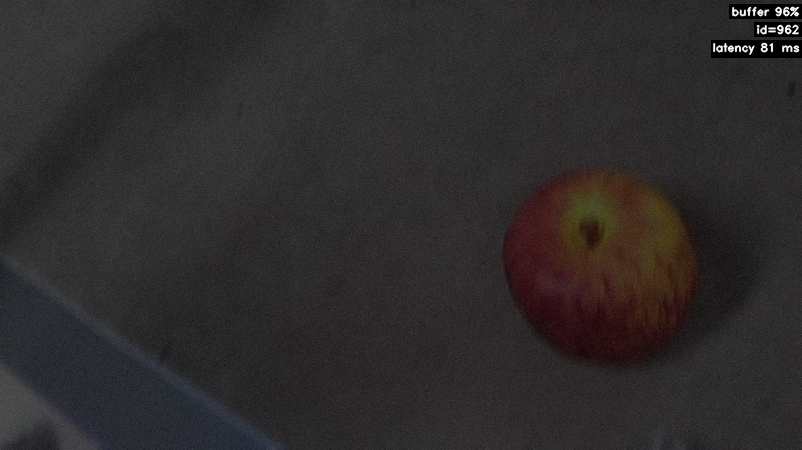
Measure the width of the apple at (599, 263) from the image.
2.6 inches.
